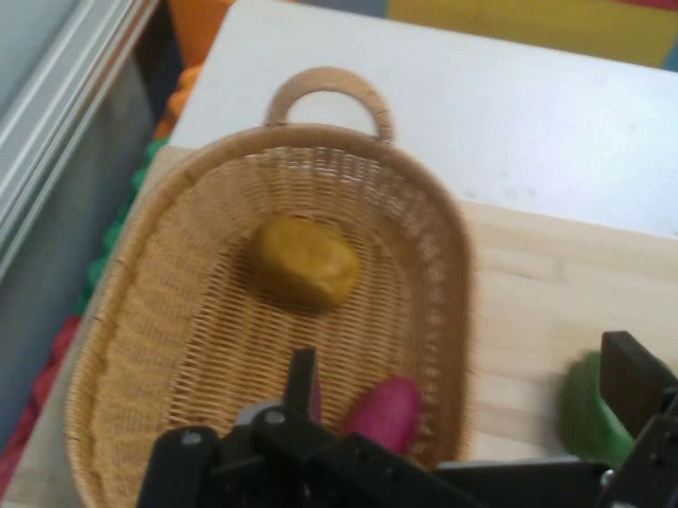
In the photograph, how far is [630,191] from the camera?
61.8cm

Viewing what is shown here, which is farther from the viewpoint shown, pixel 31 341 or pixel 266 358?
pixel 31 341

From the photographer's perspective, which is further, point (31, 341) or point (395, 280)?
point (31, 341)

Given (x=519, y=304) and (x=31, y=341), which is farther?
(x=31, y=341)

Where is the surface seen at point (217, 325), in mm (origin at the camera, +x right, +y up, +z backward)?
(-99, -58, -519)

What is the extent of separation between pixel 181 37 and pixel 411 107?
41.5cm

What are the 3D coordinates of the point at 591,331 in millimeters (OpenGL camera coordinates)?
(203, -63, -520)

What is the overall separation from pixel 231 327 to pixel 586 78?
47.3 cm

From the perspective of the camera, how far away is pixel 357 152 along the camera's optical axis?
572 mm

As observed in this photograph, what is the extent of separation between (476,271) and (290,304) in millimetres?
153

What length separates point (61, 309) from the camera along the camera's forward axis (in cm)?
79.7

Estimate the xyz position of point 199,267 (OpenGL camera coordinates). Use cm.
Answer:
(-11.9, -1.2, -54.7)

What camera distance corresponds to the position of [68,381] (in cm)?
48.1

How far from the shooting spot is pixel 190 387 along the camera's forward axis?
1.596ft

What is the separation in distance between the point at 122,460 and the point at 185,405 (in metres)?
0.059

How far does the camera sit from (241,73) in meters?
0.675

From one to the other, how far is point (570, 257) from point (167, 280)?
1.122 ft

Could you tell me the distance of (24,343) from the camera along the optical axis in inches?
28.71

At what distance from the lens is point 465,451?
15.86 inches

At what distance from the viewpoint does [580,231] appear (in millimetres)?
573

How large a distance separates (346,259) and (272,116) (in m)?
0.157
